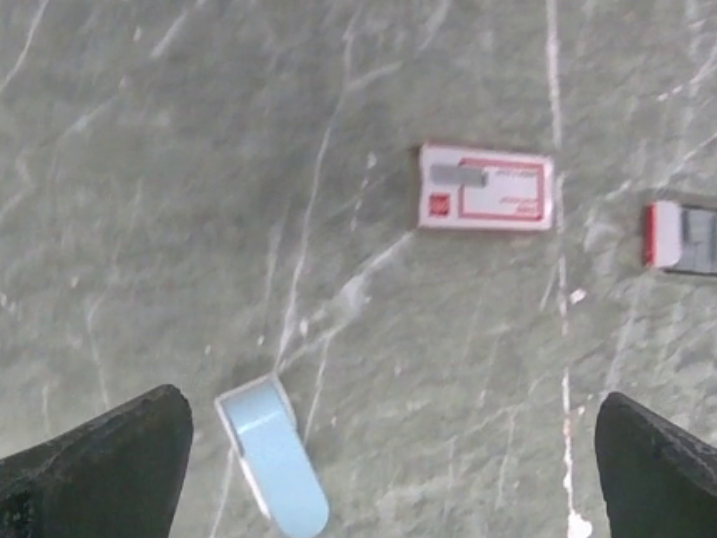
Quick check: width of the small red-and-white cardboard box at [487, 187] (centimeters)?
4 cm.
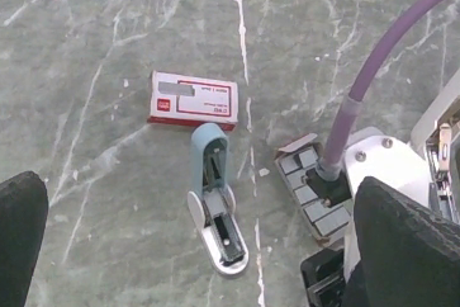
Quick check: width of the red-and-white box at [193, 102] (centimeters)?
4 cm.
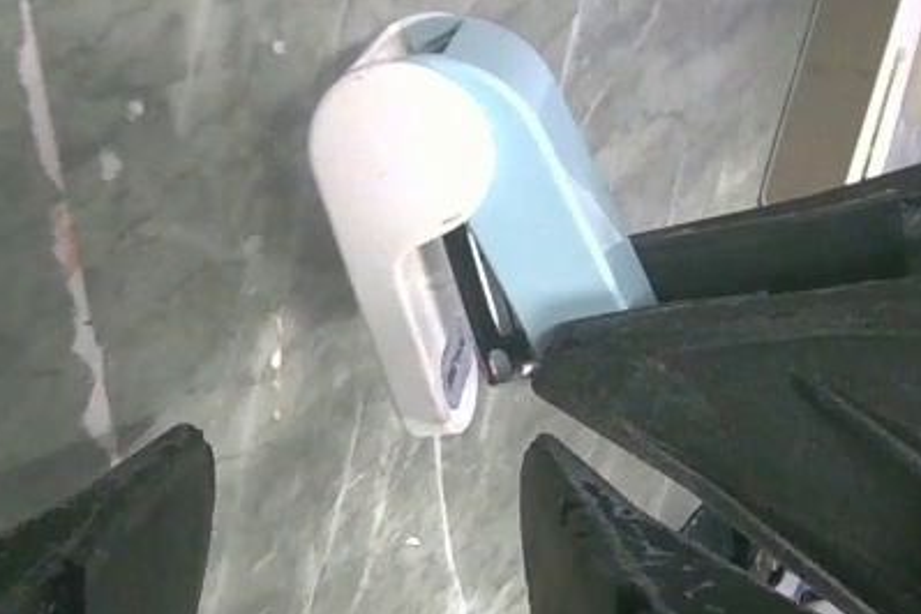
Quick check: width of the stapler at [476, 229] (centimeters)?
4 cm.
